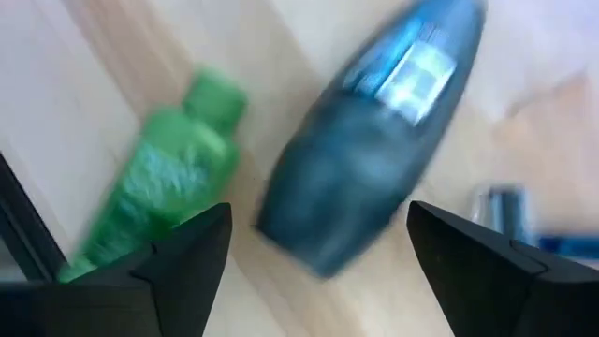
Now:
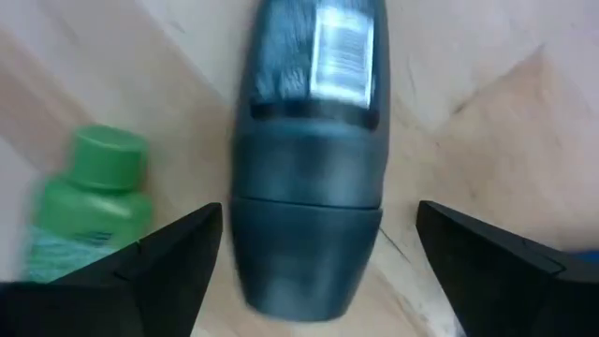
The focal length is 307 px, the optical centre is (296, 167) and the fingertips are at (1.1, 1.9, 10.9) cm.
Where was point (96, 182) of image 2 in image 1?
[204, 114]
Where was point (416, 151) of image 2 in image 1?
[474, 141]
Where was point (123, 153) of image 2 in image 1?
[230, 97]
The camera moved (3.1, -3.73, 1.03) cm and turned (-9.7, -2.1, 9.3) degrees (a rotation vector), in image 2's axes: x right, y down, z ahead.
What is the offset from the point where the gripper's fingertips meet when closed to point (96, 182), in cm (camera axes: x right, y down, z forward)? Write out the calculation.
Same point in image 1: (204, 114)
Lens distortion: small
Corrected for the turn = (204, 114) rotated by (9.7, 2.1, -9.3) degrees = (201, 75)
Parallax in y = 75 - 182 = -107 px
Pixels from centre = 75 - 167 = -92 px
Depth = (focal length * move down - pixels from centre * move ahead) / parallax = (307 * (-3.73) - (-92) * 1.03) / (-107) = (-1145.11 - (-94.76)) / (-107) = -1050.35 / (-107) = 9.8 cm
Right of the camera = (x - centre x) * depth / focal length = (96 - 296) * 9.8 / 307 = -6.4 cm
Down from the camera = (y - centre y) * depth / focal length = (182 - 167) * 9.8 / 307 = 0.5 cm
From the fingertips = (right, down, depth) - fingertips = (-6.4, 0.5, 9.8) - (1.1, 1.9, 10.9) = (-7.5, -1.4, -1.1) cm
Would closing now pinch that exact spot? no
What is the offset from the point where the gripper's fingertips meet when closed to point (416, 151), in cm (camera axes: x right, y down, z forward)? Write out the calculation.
Same point in image 1: (474, 141)
Lens distortion: small
Corrected for the turn = (474, 141) rotated by (9.7, 2.1, -9.3) degrees = (485, 55)
Parallax in y = 55 - 151 = -96 px
Pixels from centre = 55 - 167 = -112 px
Depth = (focal length * move down - pixels from centre * move ahead) / parallax = (307 * (-3.73) - (-112) * 1.03) / (-96) = (-1145.11 - (-115.36)) / (-96) = -1029.75 / (-96) = 10.7 cm
Right of the camera = (x - centre x) * depth / focal length = (416 - 296) * 10.7 / 307 = 4.2 cm
Down from the camera = (y - centre y) * depth / focal length = (151 - 167) * 10.7 / 307 = -0.6 cm
From the fingertips = (right, down, depth) - fingertips = (4.2, -0.6, 10.7) - (1.1, 1.9, 10.9) = (3.1, -2.5, -0.2) cm
Would closing now pinch that exact spot? no
